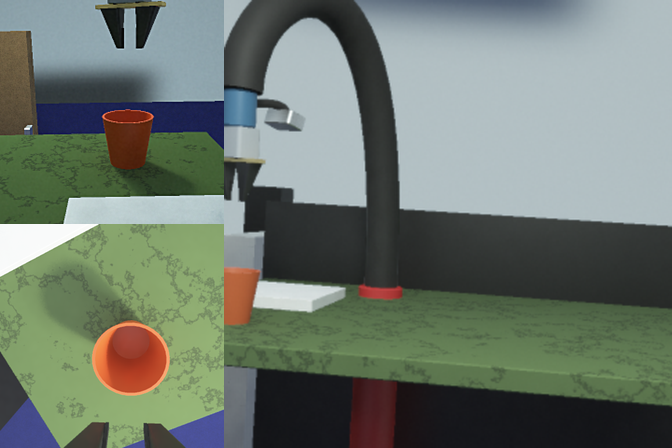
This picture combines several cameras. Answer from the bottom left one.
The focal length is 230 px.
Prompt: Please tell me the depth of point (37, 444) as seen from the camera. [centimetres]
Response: The estimated depth of point (37, 444) from the camera is 148.0 cm.

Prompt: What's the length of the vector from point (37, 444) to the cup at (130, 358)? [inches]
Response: The distance from point (37, 444) to the cup at (130, 358) is 56.4 in.

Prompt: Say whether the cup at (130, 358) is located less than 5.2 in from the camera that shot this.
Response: No.

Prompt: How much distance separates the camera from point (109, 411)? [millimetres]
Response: From where the picture was taken, point (109, 411) is about 337 mm away.

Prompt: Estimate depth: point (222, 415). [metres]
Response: Relative to the camera, point (222, 415) sits at a depth of 1.325 m.

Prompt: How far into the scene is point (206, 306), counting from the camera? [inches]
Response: The estimated depth of point (206, 306) from the camera is 11.3 in.

